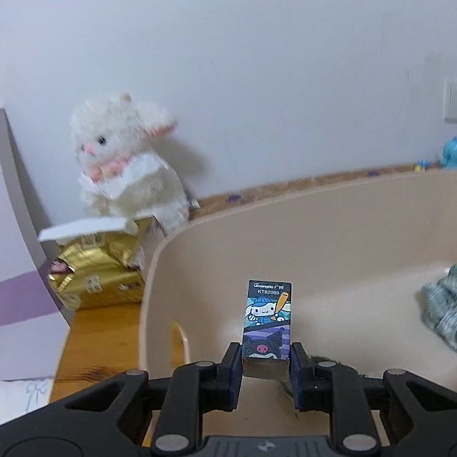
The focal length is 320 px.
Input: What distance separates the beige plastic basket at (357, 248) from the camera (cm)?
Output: 27.4 cm
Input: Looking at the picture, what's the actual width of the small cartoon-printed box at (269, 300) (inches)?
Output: 0.8 in
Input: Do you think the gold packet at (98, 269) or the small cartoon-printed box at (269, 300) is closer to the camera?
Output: the small cartoon-printed box
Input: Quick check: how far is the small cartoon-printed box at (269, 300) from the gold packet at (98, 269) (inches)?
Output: 10.0 in
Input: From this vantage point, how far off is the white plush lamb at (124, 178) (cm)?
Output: 35.0 cm
